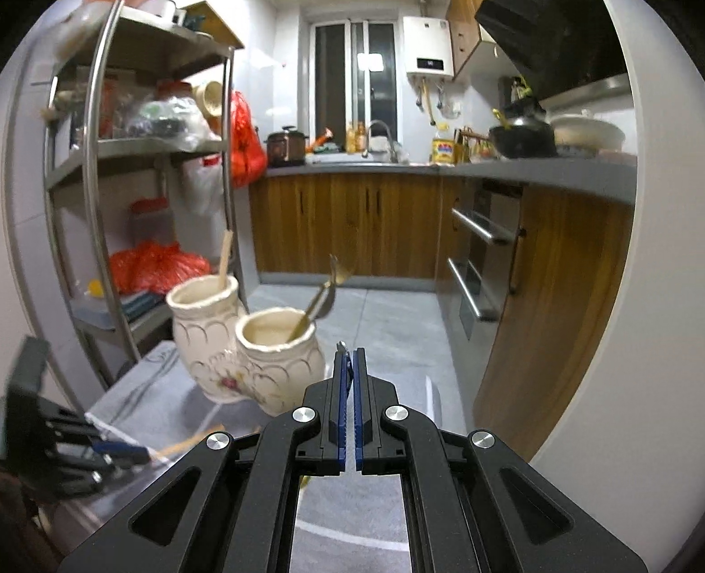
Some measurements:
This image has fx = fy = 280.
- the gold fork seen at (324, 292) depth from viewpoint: 27.9 centimetres
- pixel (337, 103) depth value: 195.3 centimetres
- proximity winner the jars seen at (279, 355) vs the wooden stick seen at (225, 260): The jars
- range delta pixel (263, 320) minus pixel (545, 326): -9.9 centimetres
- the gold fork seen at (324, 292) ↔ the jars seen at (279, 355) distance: 7.9 centimetres
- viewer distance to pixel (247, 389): 25.9 centimetres
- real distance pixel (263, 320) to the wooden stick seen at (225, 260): 8.2 centimetres
